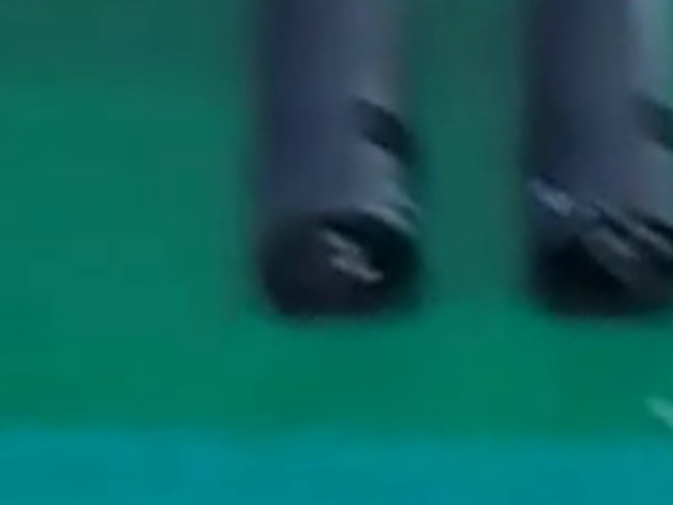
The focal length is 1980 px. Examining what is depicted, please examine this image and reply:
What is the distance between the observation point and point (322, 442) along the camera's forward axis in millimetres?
649

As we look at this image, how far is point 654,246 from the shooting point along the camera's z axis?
65.8cm

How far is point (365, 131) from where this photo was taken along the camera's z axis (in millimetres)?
667

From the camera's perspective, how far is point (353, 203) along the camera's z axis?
25.43 inches

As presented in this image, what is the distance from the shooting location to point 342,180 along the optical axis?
653 millimetres

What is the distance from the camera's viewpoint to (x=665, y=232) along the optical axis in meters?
0.655

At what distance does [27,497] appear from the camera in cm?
64.7

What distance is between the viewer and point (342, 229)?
652 millimetres

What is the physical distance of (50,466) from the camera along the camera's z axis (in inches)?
25.43

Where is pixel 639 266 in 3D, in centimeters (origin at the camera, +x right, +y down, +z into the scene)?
(10.0, 0.5, 66.6)
